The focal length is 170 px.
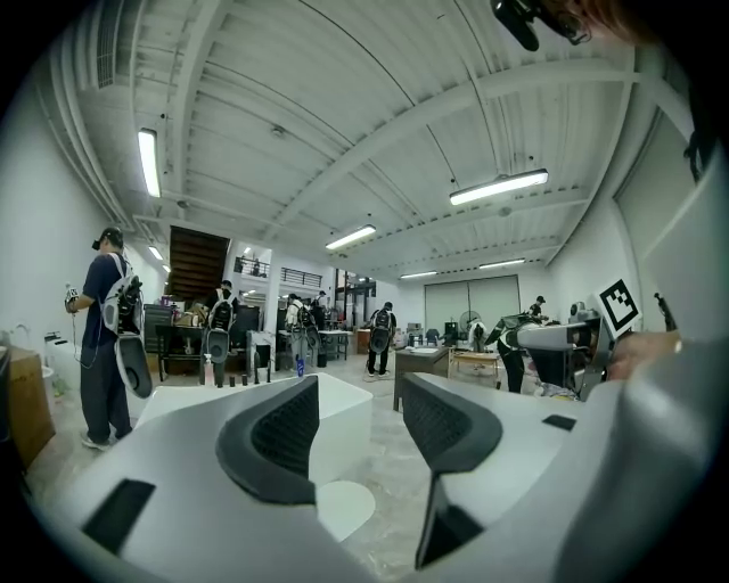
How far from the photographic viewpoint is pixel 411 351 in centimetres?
204.3

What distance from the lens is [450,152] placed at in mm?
1422

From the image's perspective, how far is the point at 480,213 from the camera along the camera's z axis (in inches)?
90.17

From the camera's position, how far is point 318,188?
1923mm

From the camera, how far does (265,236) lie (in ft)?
10.466

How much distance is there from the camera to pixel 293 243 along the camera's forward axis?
3.876m

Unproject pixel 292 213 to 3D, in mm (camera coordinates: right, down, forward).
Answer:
(-1065, -1218, 2417)

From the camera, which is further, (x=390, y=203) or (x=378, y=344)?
(x=378, y=344)

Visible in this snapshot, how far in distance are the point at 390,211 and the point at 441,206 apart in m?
0.835

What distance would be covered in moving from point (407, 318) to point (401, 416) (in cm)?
376.1

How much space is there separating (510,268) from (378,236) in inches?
164.91

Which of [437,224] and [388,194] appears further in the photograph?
[437,224]

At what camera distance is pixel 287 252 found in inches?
150.40

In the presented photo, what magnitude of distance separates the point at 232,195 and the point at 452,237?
13.800ft

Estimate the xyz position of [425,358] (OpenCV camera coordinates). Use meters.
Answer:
(0.710, 0.732, 1.758)

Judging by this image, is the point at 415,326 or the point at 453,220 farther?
the point at 415,326

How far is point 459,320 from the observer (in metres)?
4.824
